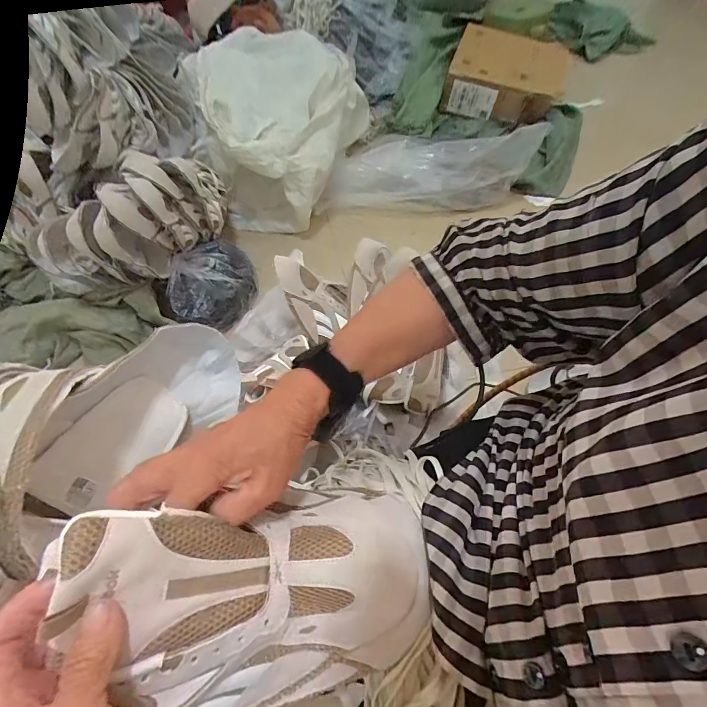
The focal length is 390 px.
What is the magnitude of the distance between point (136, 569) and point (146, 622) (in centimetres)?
3.2

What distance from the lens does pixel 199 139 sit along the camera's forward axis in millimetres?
1086

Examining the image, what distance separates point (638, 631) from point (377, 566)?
14.3 centimetres

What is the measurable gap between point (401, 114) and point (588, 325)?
132.6cm

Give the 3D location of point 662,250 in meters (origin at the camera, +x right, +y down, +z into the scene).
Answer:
(0.152, -0.051, 0.191)

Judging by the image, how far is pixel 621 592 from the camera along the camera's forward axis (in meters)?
0.16

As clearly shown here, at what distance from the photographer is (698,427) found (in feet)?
0.51

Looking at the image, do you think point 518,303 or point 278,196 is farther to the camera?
point 278,196

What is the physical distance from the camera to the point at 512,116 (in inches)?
47.48

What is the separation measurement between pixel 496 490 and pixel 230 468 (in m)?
0.20

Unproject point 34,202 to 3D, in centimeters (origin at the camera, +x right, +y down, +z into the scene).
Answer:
(-74.4, -35.3, 90.1)

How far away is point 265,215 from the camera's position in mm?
1107

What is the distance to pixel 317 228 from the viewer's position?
110.4cm

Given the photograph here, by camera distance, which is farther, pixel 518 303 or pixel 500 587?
pixel 518 303

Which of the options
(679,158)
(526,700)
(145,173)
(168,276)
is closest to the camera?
(679,158)

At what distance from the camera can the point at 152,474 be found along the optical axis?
0.811 ft

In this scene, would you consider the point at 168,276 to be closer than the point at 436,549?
No

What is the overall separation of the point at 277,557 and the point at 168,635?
0.07m

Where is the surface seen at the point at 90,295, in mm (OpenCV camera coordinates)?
(-632, -140, 929)

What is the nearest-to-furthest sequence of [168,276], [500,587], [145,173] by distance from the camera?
[500,587], [145,173], [168,276]

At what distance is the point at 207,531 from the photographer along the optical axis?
0.786 ft

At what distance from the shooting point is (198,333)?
42.5 cm

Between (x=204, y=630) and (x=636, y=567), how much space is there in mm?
235
